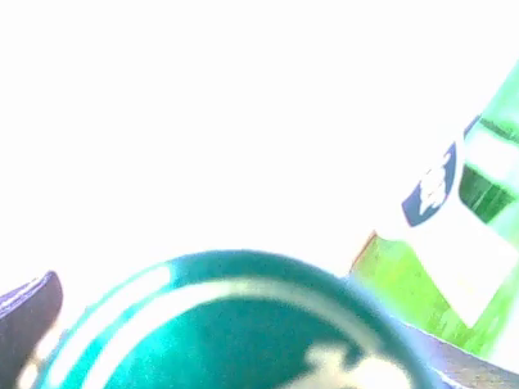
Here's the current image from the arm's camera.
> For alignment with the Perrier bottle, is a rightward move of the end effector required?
yep
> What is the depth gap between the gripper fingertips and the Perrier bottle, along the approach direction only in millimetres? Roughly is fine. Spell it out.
thirteen millimetres
